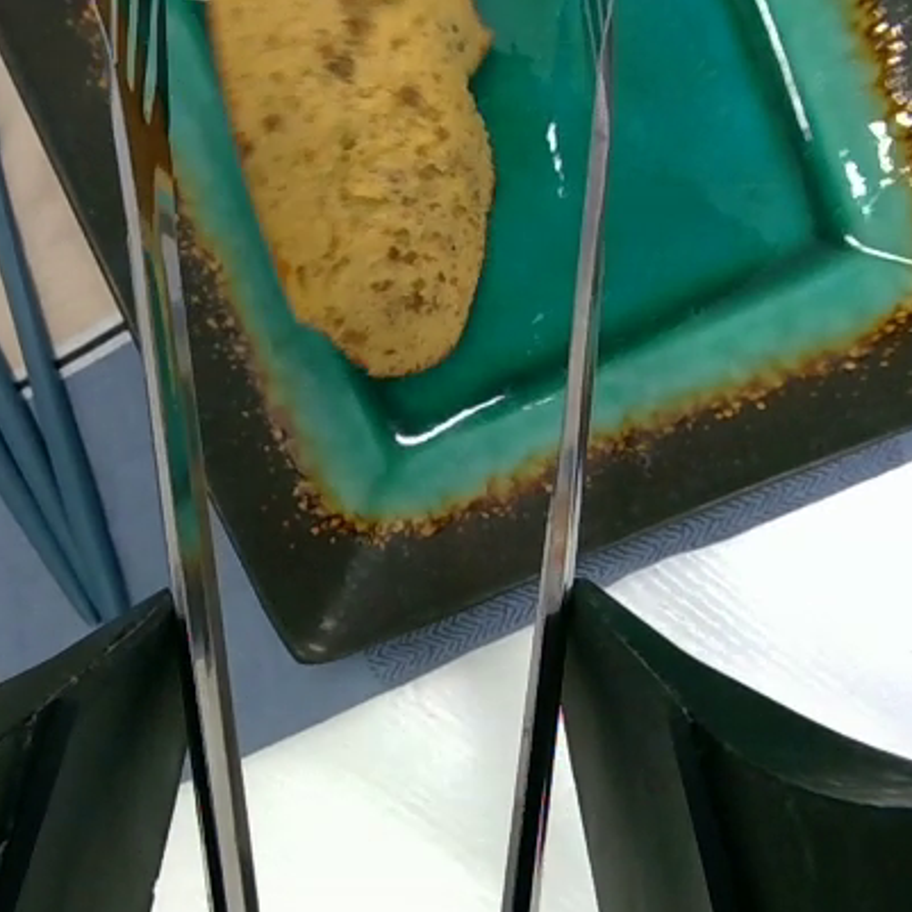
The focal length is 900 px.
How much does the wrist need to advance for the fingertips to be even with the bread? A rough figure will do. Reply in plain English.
Along the tool axis, the bread sits beyond the tool tip by 9cm.

